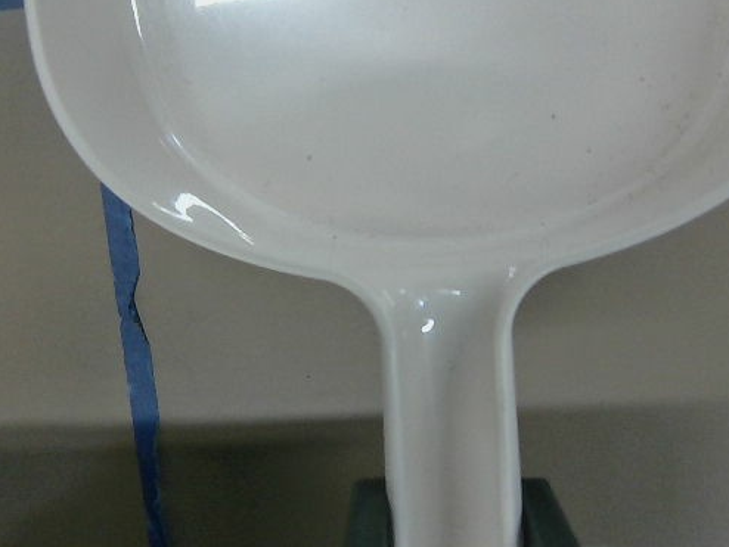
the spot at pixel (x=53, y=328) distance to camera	25 centimetres.
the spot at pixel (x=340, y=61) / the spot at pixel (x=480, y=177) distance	6 centimetres.
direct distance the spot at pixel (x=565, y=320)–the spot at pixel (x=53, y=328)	18 centimetres.
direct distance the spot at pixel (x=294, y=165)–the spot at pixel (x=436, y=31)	6 centimetres.
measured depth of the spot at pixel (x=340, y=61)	23 centimetres.
